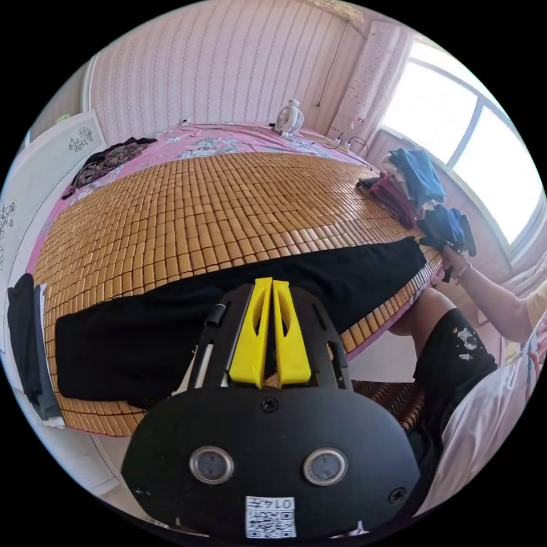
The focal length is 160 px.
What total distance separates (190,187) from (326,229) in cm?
41.1

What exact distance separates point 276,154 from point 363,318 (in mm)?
783

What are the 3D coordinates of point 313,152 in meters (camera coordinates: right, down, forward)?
(0.240, -0.778, 0.791)

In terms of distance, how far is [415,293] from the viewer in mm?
361

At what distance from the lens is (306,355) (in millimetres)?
68

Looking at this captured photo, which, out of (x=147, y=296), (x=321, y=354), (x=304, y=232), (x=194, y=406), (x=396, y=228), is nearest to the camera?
(x=194, y=406)

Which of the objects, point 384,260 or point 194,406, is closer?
point 194,406

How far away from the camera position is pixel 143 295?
213 mm

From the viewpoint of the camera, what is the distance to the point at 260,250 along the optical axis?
31.3cm

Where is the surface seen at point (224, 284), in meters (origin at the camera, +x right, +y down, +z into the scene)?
(-0.082, 0.010, 0.254)

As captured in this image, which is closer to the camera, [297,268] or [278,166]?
[297,268]

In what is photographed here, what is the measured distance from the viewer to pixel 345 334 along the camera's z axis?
255mm

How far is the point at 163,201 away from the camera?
34.4cm

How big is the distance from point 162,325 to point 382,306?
41.1 centimetres

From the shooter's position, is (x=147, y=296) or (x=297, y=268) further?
(x=297, y=268)

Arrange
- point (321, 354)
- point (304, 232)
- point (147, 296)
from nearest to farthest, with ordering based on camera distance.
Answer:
point (321, 354) < point (147, 296) < point (304, 232)

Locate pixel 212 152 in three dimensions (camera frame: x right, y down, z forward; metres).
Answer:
(-0.290, -0.582, 0.573)

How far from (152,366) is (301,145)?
125.2 centimetres

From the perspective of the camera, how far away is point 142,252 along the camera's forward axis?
26.1 cm

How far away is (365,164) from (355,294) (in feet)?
4.18

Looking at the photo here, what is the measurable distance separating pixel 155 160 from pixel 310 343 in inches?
35.96

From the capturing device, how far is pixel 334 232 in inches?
15.60

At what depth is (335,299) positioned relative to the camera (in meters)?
0.28
